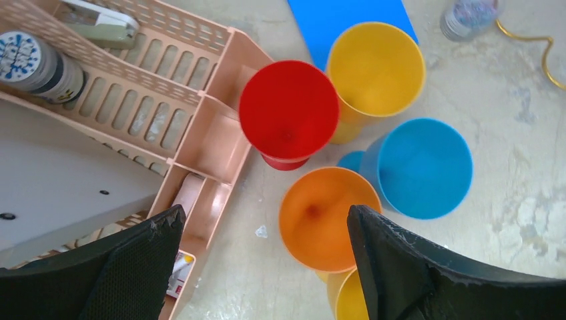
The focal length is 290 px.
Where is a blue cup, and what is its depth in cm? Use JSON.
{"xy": [415, 165], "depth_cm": 29.9}
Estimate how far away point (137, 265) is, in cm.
10.1
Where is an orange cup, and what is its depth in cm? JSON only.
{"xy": [331, 189], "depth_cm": 28.4}
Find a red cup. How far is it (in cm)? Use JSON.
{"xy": [290, 105], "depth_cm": 28.8}
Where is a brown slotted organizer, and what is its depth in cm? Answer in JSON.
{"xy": [154, 108], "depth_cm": 38.9}
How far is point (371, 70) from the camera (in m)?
0.302
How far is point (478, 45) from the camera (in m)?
0.427
